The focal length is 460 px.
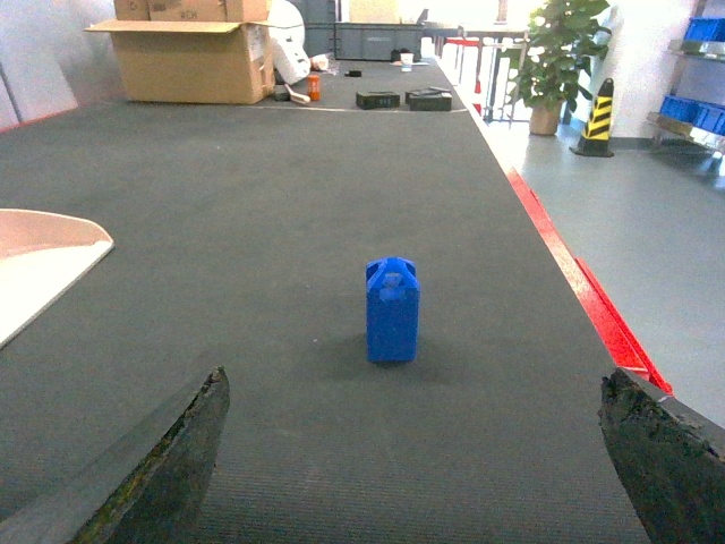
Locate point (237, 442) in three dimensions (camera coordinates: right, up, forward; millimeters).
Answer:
(-103, -125, 348)

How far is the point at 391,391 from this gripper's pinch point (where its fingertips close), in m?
0.302

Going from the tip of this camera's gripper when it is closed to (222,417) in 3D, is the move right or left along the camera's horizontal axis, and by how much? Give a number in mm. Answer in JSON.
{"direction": "left", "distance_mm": 41}

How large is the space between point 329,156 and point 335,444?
79.5 cm

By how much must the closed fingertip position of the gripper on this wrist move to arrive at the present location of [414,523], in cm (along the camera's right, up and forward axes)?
(1.9, -13.8, 19.8)

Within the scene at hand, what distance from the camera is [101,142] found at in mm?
1107

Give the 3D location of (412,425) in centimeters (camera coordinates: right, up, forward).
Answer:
(3.3, -11.6, 36.3)

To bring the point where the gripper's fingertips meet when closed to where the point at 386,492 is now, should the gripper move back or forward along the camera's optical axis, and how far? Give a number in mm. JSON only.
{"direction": "forward", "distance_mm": 215}

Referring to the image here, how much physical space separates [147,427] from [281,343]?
0.378m

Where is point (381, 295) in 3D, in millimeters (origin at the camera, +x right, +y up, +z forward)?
(9, -13, 388)

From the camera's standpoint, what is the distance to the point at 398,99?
1549 millimetres

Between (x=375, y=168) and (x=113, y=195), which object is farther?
(x=375, y=168)

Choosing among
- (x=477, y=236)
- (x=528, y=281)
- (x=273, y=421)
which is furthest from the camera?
(x=477, y=236)

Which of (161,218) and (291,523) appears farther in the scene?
(161,218)

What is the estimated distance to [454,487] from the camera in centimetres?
31.9

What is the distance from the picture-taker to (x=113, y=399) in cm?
38.4

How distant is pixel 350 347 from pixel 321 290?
11.3cm

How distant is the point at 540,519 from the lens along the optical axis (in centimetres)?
30.1

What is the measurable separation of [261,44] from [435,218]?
47.79 inches

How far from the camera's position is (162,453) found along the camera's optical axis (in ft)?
0.240

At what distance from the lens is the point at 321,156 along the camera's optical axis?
1026 millimetres

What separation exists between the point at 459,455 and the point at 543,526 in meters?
0.071

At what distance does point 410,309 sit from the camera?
0.394 metres

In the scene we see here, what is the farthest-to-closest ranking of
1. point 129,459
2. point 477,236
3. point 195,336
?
point 477,236
point 195,336
point 129,459

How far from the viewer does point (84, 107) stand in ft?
4.926

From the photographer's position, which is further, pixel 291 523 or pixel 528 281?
pixel 528 281

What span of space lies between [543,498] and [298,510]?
0.169m
